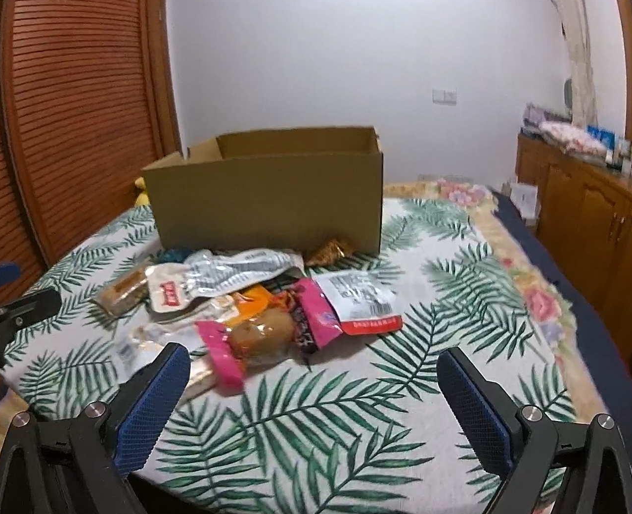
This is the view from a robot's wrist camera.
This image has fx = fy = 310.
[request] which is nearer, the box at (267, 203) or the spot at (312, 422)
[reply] The spot at (312, 422) is closer to the camera.
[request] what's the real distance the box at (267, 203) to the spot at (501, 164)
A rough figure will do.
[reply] 2.18 m
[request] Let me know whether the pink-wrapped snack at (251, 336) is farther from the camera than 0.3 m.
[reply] No.
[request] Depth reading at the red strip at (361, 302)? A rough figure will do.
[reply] I'd say 0.25 m.
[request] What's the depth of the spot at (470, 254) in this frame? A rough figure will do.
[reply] Its depth is about 0.35 m.
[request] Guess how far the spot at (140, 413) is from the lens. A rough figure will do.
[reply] It's roughly 0.07 m from the lens.
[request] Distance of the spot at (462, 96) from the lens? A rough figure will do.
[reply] Roughly 1.69 m.
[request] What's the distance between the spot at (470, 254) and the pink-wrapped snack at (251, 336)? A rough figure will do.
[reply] Roughly 0.28 m.
